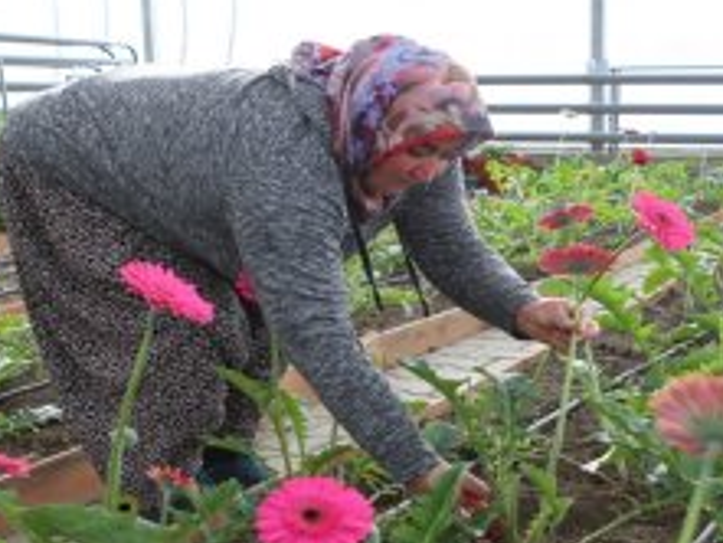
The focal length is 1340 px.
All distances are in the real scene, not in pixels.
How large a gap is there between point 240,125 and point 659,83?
963cm

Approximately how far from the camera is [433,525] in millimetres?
1758

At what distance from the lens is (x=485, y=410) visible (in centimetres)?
243

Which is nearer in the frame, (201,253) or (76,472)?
(201,253)

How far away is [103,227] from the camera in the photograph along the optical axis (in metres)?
2.52

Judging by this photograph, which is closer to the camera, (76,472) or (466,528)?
(466,528)

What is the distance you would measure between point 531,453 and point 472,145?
24.4 inches

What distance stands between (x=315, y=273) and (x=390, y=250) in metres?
3.66

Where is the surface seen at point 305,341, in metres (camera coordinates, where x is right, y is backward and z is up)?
(-0.07, -1.86, -0.10)

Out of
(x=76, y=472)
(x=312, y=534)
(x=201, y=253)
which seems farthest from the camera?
(x=76, y=472)

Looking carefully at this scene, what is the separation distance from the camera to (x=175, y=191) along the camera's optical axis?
2276mm

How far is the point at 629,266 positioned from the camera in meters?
6.38

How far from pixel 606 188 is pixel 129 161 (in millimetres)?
4534

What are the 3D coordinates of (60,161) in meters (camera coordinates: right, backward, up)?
(-0.54, -2.51, 0.19)

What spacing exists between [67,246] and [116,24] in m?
12.7

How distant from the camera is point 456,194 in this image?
7.85 ft

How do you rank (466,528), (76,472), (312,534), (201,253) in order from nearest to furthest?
(312,534) < (466,528) < (201,253) < (76,472)

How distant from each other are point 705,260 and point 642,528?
2.55 m

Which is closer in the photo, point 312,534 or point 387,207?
point 312,534

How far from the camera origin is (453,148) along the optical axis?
2.00m

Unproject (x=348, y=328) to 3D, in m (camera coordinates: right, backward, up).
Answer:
(-0.02, -1.87, -0.08)

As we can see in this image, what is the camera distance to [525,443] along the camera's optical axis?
2.30 meters

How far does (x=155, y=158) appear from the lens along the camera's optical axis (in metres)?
2.30
